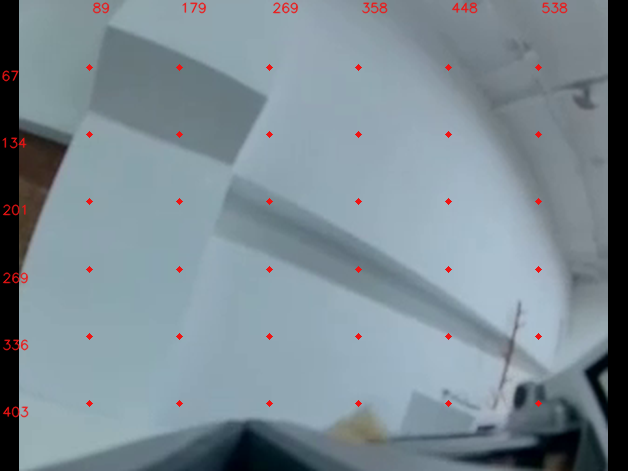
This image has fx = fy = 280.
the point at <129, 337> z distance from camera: 54 cm.
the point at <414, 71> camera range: 149 cm.
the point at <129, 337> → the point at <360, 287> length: 96 cm.
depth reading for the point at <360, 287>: 125 cm.
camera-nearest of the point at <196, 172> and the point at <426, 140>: The point at <196, 172>.
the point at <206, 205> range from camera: 69 cm.
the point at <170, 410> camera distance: 71 cm.
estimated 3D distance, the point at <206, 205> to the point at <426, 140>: 119 cm.
